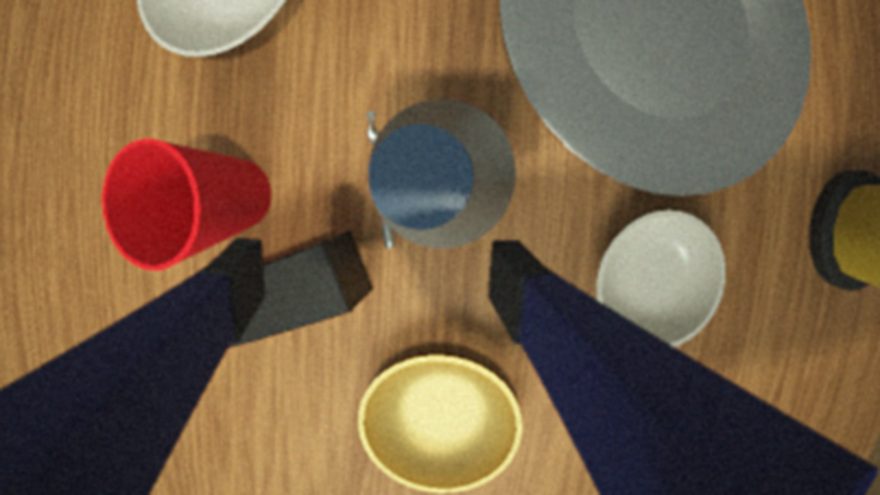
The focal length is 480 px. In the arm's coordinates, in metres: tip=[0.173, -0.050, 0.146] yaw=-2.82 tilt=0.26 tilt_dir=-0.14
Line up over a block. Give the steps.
Block: pixel (308, 288)
Going straight down, the gripper lands at: (440, 213)
Offset right in the picture: about -0.071 m
Offset up in the picture: about -0.042 m
Picture right, in the arm's axes = (cos(yaw), sin(yaw)) = (cos(-2.82), sin(-2.82)) = (-0.949, -0.316)
Picture up, in the arm's axes = (-sin(yaw), cos(yaw)) = (0.316, -0.949)
Move = offset right * picture right + offset up * picture up = -0.071 * (-0.949, -0.316) + (-0.042) * (0.316, -0.949) = (0.054, 0.062) m
Goal = tip + move = (0.173, -0.050) + (0.054, 0.062) = (0.227, 0.012) m
Distance to move = sqrt(0.054^2 + 0.062^2) = 0.082 m
Lined up before moving (within 0.02 m)? 0.082 >= 0.02, so no
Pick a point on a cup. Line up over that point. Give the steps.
Cup: pixel (164, 201)
Going straight down, the gripper lands at: (440, 213)
Offset right in the picture: about -0.177 m
Offset up in the picture: about 0.006 m
Picture right, in the arm's axes = (cos(yaw), sin(yaw)) = (cos(-2.82), sin(-2.82)) = (-0.949, -0.316)
Picture up, in the arm's axes = (-sin(yaw), cos(yaw)) = (0.316, -0.949)
Move = offset right * picture right + offset up * picture up = -0.177 * (-0.949, -0.316) + 0.006 * (0.316, -0.949) = (0.170, 0.050) m
Goal = tip + move = (0.173, -0.050) + (0.170, 0.050) = (0.343, 0.000) m
Distance to move = sqrt(0.170^2 + 0.050^2) = 0.177 m
Lined up before moving (within 0.02 m)? 0.177 >= 0.02, so no
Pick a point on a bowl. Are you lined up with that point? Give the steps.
Bowl: pixel (440, 424)
Going straight down, the gripper lands at: (440, 213)
Offset right in the picture: about 0.006 m
Offset up in the picture: about -0.156 m
Picture right, in the arm's axes = (cos(yaw), sin(yaw)) = (cos(-2.82), sin(-2.82)) = (-0.949, -0.316)
Picture up, in the arm's axes = (-sin(yaw), cos(yaw)) = (0.316, -0.949)
Move = offset right * picture right + offset up * picture up = 0.006 * (-0.949, -0.316) + (-0.156) * (0.316, -0.949) = (-0.055, 0.146) m
Goal = tip + move = (0.173, -0.050) + (-0.055, 0.146) = (0.118, 0.096) m
Distance to move = sqrt((-0.055)^2 + 0.146^2) = 0.156 m
Lined up (within 0.02 m)? 0.156 >= 0.02, so no
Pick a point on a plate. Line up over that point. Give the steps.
Plate: pixel (656, 29)
Going straight down, the gripper lands at: (440, 213)
Offset right in the picture: about 0.148 m
Offset up in the picture: about 0.126 m
Picture right, in the arm's axes = (cos(yaw), sin(yaw)) = (cos(-2.82), sin(-2.82)) = (-0.949, -0.316)
Picture up, in the arm's axes = (-sin(yaw), cos(yaw)) = (0.316, -0.949)
Move = offset right * picture right + offset up * picture up = 0.148 * (-0.949, -0.316) + 0.126 * (0.316, -0.949) = (-0.101, -0.166) m
Goal = tip + move = (0.173, -0.050) + (-0.101, -0.166) = (0.072, -0.216) m
Distance to move = sqrt((-0.101)^2 + (-0.166)^2) = 0.194 m
Lined up before moving (within 0.02 m)? 0.194 >= 0.02, so no
